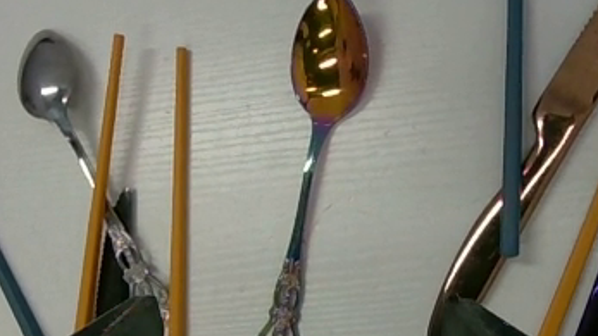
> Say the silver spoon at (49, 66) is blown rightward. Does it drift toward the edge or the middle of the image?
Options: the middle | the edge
the middle
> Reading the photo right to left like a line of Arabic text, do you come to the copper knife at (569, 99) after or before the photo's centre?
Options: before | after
before
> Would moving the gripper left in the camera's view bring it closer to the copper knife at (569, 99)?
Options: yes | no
no
